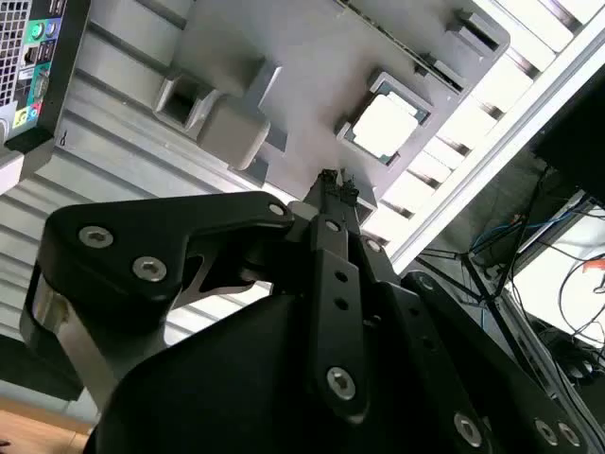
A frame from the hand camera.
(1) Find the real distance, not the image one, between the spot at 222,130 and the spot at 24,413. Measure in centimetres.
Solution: 95.4 centimetres
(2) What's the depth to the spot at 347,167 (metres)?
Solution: 0.343 metres
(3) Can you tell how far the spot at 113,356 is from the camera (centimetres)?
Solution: 6.6 centimetres
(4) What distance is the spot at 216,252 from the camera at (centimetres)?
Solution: 10.0 centimetres
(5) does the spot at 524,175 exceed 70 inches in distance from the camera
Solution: nope
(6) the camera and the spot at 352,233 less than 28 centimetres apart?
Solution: yep
